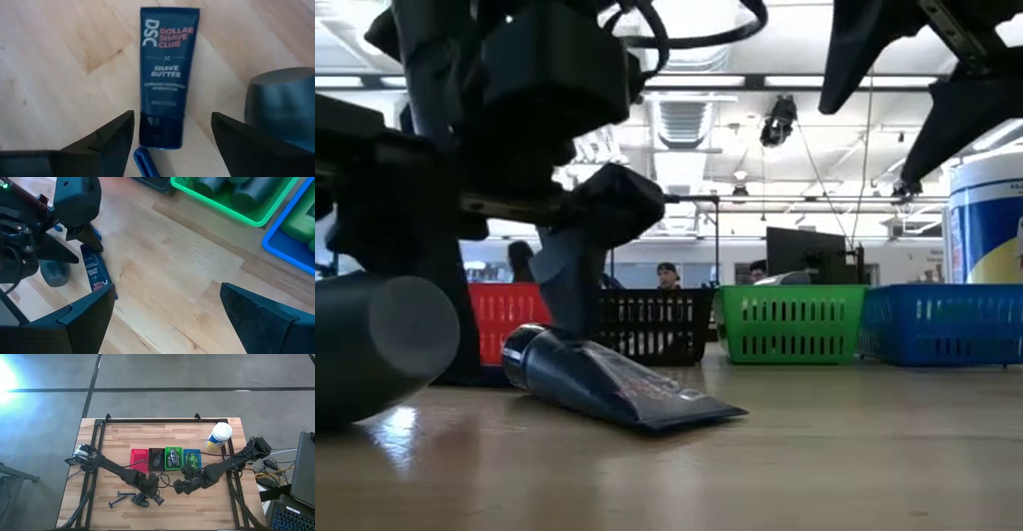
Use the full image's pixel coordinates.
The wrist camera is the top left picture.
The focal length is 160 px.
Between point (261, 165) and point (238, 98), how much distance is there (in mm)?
75

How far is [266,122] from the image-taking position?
0.09m

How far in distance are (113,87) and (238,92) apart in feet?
0.34

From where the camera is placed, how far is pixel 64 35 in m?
0.14

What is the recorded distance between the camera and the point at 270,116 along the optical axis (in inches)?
3.39

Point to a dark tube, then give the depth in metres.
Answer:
[167, 74], 0.110 metres

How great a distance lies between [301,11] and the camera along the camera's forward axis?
13.3cm

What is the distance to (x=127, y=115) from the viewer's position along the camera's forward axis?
0.312ft

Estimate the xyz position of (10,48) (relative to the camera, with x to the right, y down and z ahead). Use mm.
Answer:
(-129, -36, 137)

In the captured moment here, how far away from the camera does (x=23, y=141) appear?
0.428 feet

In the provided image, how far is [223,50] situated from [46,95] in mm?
153

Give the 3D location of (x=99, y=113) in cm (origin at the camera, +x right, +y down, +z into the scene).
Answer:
(-4.9, 1.9, 13.1)

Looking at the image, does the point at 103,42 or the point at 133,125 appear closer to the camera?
the point at 133,125

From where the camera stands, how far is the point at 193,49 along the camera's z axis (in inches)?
4.69

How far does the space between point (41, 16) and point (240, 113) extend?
18.8 centimetres

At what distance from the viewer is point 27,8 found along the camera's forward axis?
0.14 metres

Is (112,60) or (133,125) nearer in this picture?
(133,125)
